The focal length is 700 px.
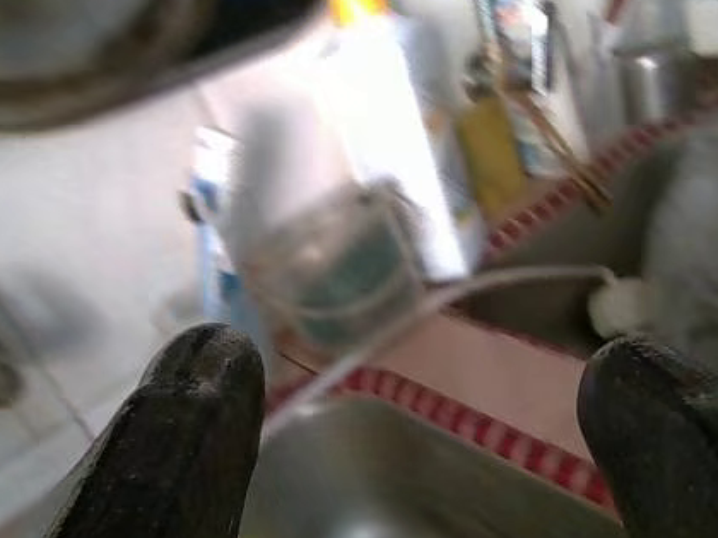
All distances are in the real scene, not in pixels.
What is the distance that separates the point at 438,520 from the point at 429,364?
0.375 ft

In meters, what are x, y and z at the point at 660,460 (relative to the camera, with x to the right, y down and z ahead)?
(0.036, 0.023, 0.079)

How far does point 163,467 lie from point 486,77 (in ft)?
2.001

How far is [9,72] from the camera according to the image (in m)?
0.381

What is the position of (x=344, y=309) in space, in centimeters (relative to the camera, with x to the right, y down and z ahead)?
(-1.0, 2.9, 46.8)

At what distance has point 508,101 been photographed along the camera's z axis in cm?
63.6

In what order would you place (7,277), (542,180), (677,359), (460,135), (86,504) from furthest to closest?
(542,180) > (460,135) > (7,277) > (677,359) > (86,504)

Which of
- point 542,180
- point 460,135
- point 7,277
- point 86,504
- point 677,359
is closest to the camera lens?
point 86,504

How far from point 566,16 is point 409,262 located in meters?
0.300

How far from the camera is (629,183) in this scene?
0.674m

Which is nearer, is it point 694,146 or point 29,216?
point 29,216

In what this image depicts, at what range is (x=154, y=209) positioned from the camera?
0.500m

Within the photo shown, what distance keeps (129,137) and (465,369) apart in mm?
280

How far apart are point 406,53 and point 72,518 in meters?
0.460

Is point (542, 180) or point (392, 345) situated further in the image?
point (542, 180)

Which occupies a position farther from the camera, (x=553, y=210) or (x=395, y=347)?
(x=553, y=210)

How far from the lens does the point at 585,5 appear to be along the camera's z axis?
70.4 cm

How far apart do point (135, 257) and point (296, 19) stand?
0.207 meters

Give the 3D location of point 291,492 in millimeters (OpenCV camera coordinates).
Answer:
(-49, 163, 489)

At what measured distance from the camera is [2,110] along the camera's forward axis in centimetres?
39.6

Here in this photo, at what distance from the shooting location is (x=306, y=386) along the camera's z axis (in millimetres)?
487

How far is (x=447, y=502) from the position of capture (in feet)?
1.487

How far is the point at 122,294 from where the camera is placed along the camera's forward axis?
1.625 feet
